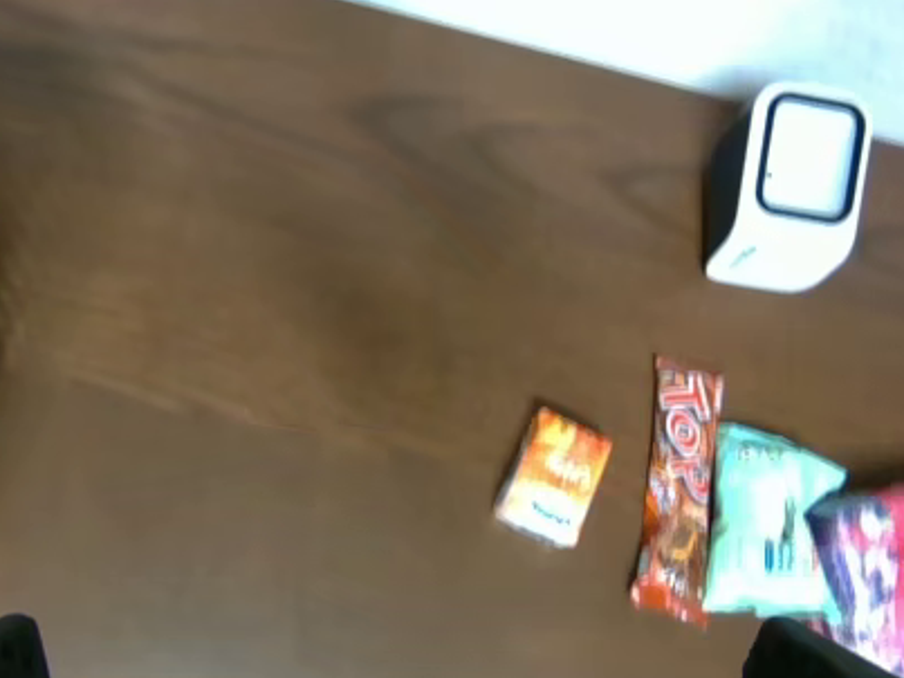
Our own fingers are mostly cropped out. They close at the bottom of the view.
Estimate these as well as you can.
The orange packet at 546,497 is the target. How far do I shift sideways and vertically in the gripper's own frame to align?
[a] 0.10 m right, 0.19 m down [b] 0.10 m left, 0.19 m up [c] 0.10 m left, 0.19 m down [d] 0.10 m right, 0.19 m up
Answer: [a]
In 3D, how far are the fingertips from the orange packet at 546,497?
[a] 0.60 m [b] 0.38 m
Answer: [b]
